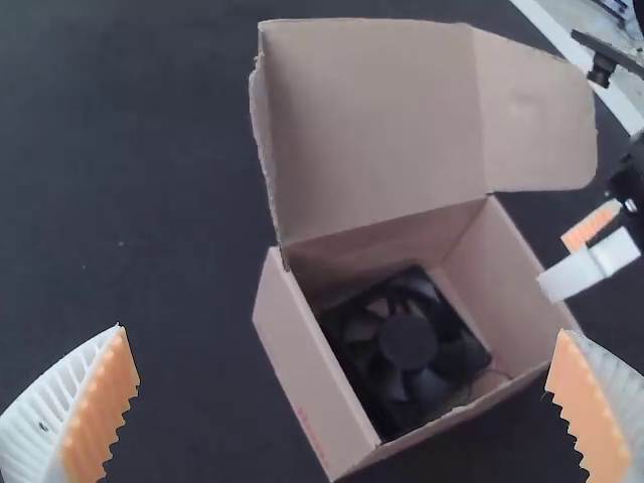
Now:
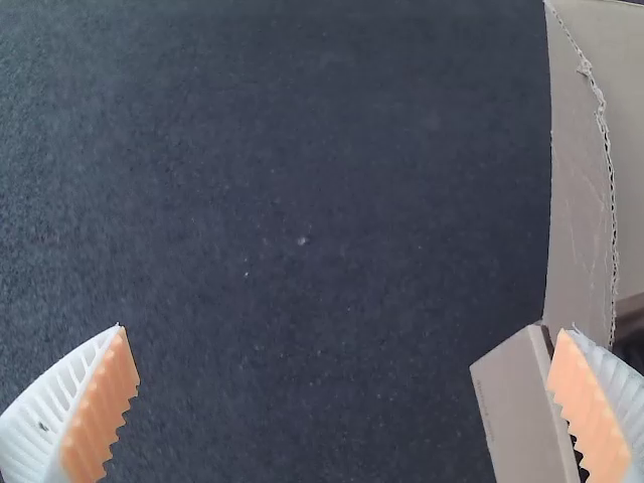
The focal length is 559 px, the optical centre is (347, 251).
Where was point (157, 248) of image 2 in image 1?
[20, 251]
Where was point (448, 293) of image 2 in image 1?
[230, 270]
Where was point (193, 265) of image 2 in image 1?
[45, 261]
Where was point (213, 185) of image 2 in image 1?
[58, 207]
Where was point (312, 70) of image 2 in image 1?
[126, 124]
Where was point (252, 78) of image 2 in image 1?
[84, 132]
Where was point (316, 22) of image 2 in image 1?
[130, 88]
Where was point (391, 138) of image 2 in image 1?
[184, 167]
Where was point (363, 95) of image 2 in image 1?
[163, 138]
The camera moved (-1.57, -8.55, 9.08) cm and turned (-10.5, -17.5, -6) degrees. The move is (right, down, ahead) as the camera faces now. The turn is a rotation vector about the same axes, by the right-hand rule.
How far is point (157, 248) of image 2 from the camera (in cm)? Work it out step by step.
In image 1: (20, 251)
Lens distortion: too large to triangulate
Depth by eye ≈ 30.2 cm
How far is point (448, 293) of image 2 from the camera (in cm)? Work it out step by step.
In image 1: (230, 270)
Lens distortion: small
Corrected for the turn = (230, 270) rotated by (10.5, 17.5, 6) degrees = (406, 163)
Shift in y = 163 - 293 = -130 px
Pixels from centre = 163 - 251 = -88 px
Depth = (focal length × move down - pixels from centre × move ahead) / shift = (559 × (-8.55) - (-88) × 9.08) / (-130) = (-4779.45 - (-799.04)) / (-130) = -3980.41 / (-130) = 30.6 cm
